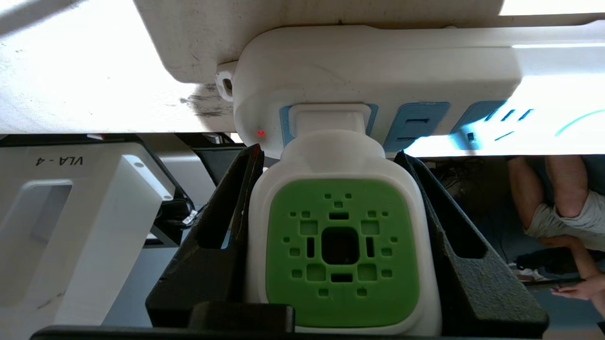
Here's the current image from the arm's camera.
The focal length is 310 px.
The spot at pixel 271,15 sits 12 centimeters from the camera.
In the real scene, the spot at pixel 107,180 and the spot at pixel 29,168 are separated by 10 centimeters, point to point.
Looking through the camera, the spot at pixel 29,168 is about 36 centimeters away.
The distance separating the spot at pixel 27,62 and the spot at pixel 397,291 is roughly 18 centimeters.
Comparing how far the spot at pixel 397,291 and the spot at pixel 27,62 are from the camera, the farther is the spot at pixel 27,62.
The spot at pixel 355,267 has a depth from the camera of 8 centimeters.
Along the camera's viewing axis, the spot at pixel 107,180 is 36 centimeters out.
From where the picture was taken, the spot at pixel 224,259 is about 8 centimeters away.
